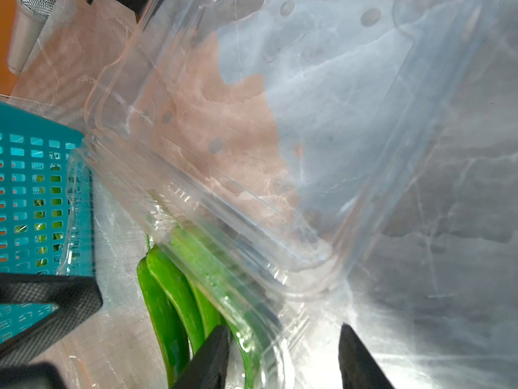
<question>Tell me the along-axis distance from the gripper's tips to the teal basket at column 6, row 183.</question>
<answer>Close to 13.2 cm.</answer>
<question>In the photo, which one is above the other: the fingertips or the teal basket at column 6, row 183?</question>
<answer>The teal basket at column 6, row 183 appears above the fingertips in the photo.</answer>
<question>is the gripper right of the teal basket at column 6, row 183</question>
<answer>yep</answer>
